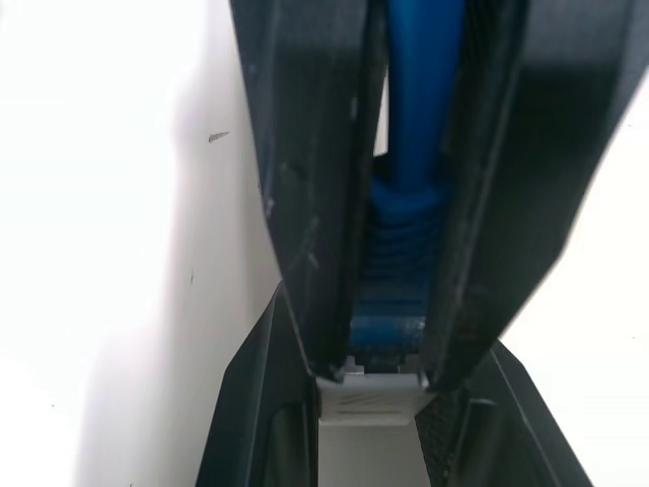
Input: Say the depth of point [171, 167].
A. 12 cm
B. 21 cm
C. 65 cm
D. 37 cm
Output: A
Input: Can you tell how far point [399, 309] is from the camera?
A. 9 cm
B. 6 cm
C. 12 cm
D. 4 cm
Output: B
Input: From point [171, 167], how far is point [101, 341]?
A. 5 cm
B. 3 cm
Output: A
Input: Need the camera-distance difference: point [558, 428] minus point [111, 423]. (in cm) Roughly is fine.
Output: -4 cm.
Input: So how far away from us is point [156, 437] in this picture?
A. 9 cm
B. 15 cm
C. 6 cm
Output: A
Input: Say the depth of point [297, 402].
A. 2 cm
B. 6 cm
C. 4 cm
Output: B
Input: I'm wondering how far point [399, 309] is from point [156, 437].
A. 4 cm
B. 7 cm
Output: B
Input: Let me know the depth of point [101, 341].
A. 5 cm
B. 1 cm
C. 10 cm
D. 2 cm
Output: C
